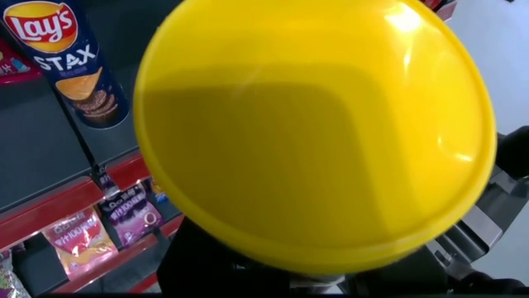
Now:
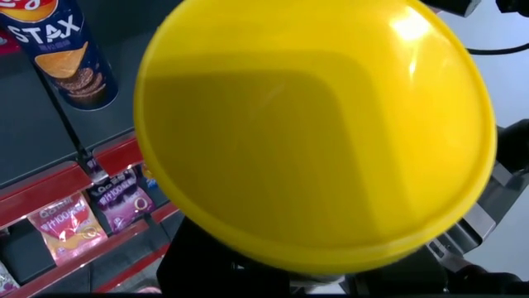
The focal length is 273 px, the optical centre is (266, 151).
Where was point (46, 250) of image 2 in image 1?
[59, 265]
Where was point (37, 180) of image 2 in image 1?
[55, 194]
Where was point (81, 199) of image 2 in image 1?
[93, 214]
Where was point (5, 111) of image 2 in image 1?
[27, 131]
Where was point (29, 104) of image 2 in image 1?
[48, 125]
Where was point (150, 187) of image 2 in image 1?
[158, 202]
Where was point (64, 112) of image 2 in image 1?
[79, 131]
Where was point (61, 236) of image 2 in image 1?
[74, 251]
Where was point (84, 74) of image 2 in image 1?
[98, 95]
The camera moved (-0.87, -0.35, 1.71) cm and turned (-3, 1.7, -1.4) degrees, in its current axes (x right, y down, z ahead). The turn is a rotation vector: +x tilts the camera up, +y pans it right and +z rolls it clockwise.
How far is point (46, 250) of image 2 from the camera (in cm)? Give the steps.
Match in image 1: (59, 265)
Lens distortion: small
Without the rotation = (59, 265) rotated by (3, -1.7, 1.4) degrees = (48, 246)
Disparity in y = 246 − 250 = -4 px, too small to triangulate
Depth by eye ≈ 61.7 cm
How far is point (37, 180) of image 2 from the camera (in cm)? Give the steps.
Match in image 1: (55, 194)
Lens distortion: small
Without the rotation = (55, 194) rotated by (3, -1.7, 1.4) degrees = (42, 175)
Disparity in x = 42 − 37 = 5 px, too small to triangulate
Depth by eye ≈ 29.4 cm
